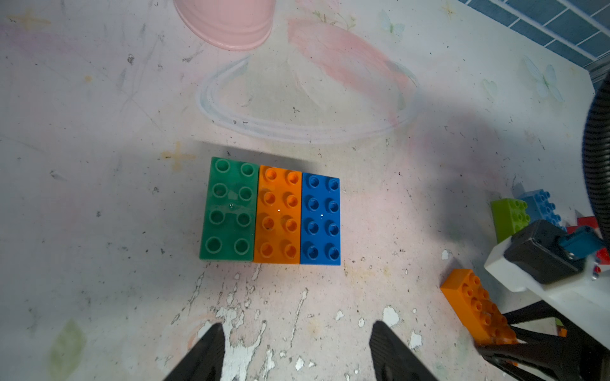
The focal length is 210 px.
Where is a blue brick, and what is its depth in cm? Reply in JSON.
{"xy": [320, 219], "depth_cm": 15.9}
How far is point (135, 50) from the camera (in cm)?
18.0
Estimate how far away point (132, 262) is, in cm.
15.0
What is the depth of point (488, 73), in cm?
35.1
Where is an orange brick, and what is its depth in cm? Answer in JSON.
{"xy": [278, 216], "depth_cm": 14.9}
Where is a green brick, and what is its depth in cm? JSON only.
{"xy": [229, 209], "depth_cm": 14.0}
